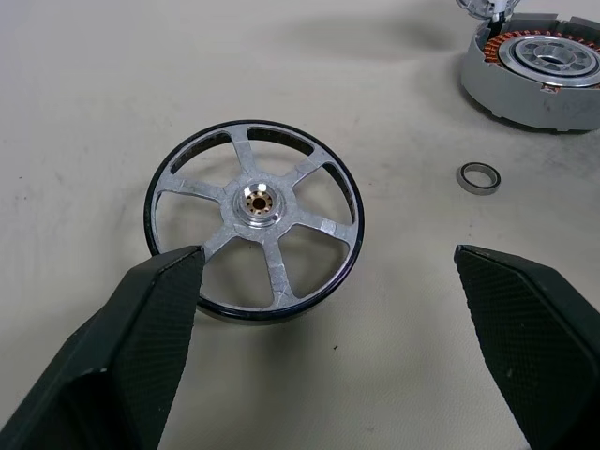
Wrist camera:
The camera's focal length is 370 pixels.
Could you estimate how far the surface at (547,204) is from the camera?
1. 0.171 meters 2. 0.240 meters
1.
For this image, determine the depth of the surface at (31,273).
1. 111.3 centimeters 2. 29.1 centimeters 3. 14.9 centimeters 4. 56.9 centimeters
3.
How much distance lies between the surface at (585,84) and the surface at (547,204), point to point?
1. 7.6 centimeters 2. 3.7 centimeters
1.
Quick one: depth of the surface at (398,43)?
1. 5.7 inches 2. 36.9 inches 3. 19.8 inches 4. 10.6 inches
4.
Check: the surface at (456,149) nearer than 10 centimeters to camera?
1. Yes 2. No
2.
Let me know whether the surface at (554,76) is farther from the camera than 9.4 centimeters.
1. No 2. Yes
2.
